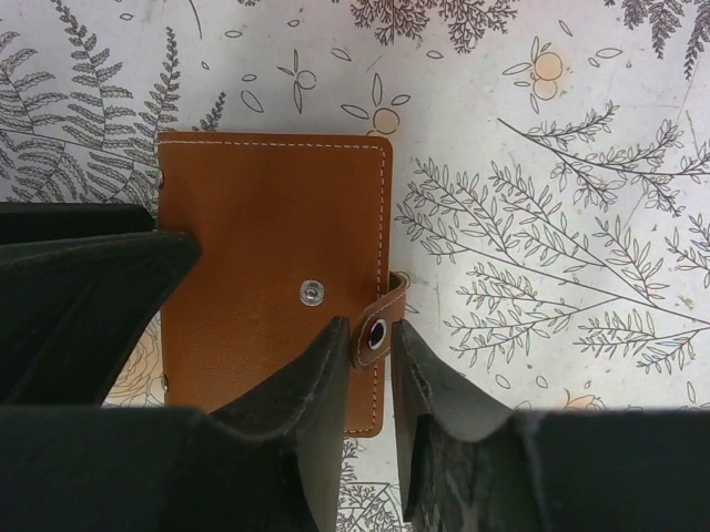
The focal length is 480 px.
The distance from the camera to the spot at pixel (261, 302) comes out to 0.163 meters.
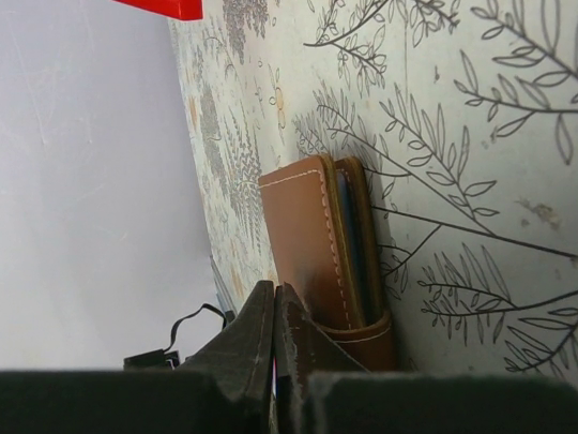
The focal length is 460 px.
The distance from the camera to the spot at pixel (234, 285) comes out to 0.497 meters.
